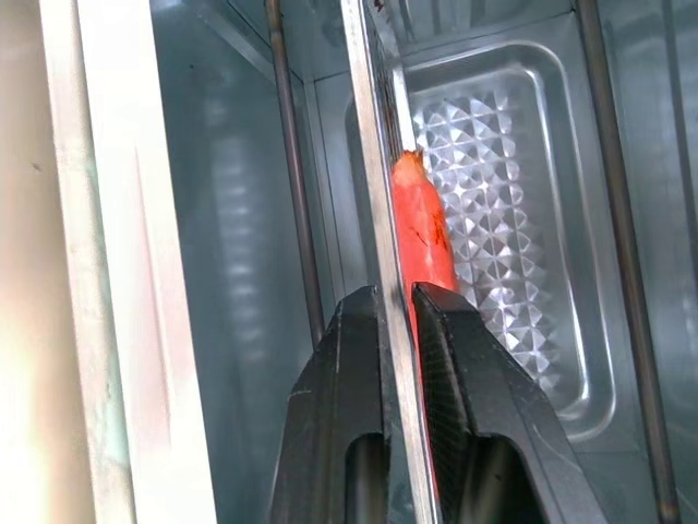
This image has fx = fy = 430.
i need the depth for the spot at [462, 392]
6.4 cm

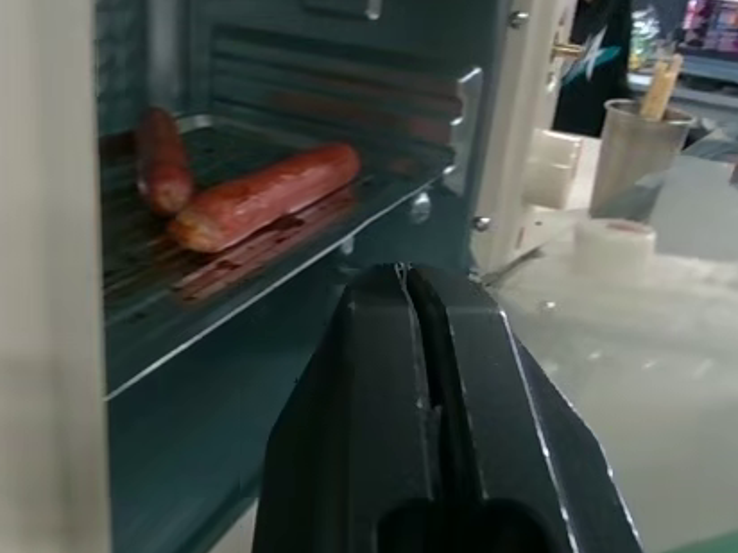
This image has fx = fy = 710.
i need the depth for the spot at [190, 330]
23.3 cm

